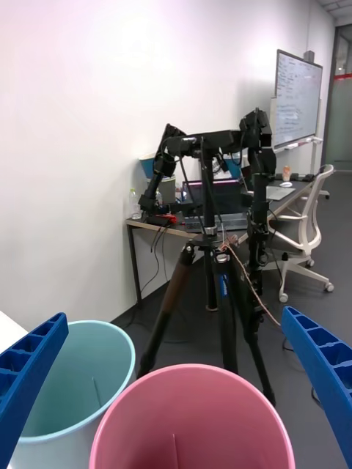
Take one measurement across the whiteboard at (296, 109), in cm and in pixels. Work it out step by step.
True span ≈ 89.2 cm
Opposite edges: (295, 140), (300, 58)
Apparent span = √((300 - 295)² + (140 - 58)²) = 82 px
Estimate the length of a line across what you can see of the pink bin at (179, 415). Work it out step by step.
True span ≈ 15.8 cm
Opposite edges: (104, 416), (278, 416)
Apparent span = 278 - 104 = 174 px
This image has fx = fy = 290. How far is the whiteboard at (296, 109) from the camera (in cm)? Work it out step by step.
Depth = focal length × true span / apparent span = 290 × 89.2 / 82 = 315.5 cm
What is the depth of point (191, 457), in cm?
33.9
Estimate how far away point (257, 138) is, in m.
0.642
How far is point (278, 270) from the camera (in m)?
2.421
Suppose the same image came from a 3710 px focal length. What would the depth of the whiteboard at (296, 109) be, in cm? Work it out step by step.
Depth = focal length × true span / apparent span = 3710 × 89.2 / 82 = 4035.8 cm
